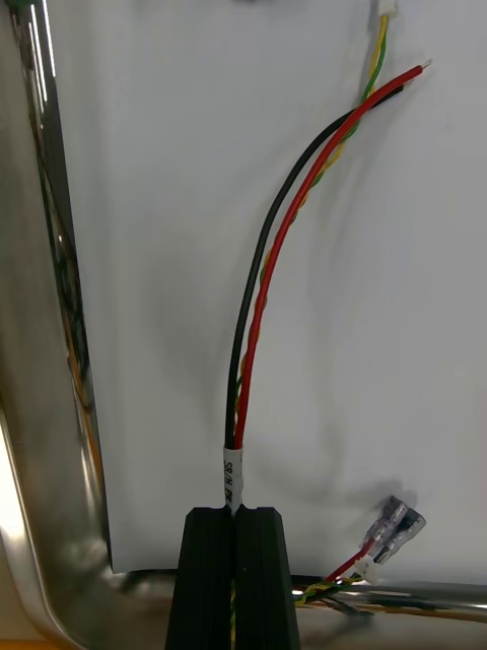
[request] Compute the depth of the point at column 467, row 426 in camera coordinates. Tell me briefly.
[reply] Its depth is about 130 millimeters.
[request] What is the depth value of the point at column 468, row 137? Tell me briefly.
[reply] Maybe 99 millimeters.
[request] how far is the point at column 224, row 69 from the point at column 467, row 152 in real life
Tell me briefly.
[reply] About 64 millimeters.
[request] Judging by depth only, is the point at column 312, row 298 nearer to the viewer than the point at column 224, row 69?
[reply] No
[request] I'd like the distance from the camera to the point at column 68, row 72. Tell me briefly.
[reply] Estimated at 99 millimeters.
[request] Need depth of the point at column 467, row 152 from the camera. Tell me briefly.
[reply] 100 millimeters, roughly.
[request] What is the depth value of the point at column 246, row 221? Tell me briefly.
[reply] Looks like 110 millimeters.
